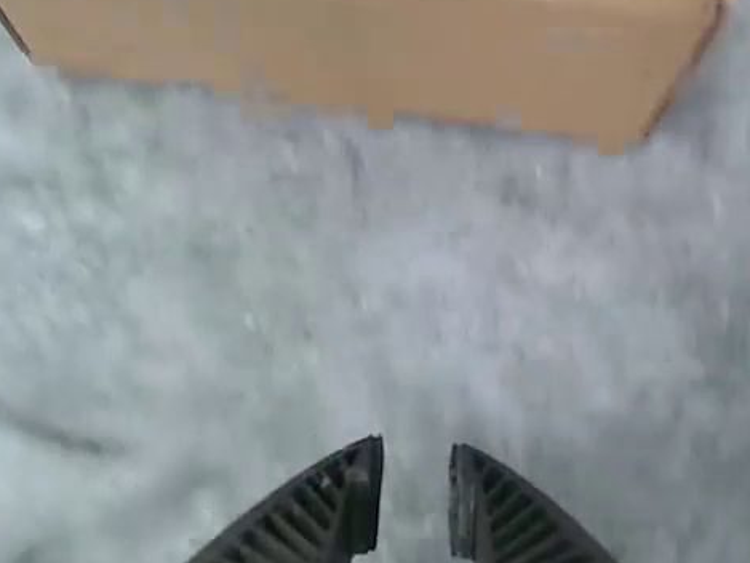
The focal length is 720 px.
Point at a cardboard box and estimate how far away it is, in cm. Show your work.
Location: (566, 42)
Edge pixels: (26, 51), (701, 51)
Apparent span = 701 - 26 = 675 px
True span ≈ 14.2 cm
Depth = focal length · true span / apparent span = 720 · 14.2 / 675 = 15.1 cm
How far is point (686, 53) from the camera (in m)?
0.145
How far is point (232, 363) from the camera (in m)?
0.154
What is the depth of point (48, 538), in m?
0.143
